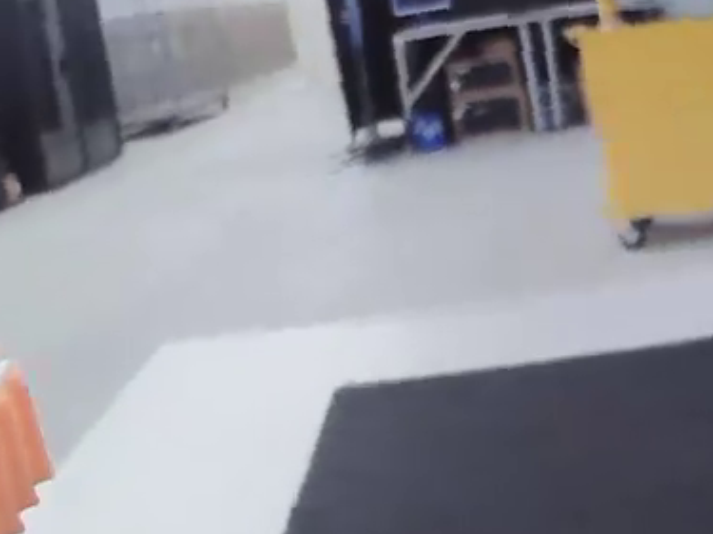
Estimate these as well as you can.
distance camera the spot at x=221, y=358
In inches, please.

43.3 inches.

What's the distance from my viewpoint to the spot at x=493, y=57? In inches, please.

262.0 inches.

How far into the scene is the spot at x=270, y=373, counting from the camera? In inches, please.

40.2 inches.

For this image, determine the depth of the spot at x=348, y=394. In inches, please.

36.2 inches.

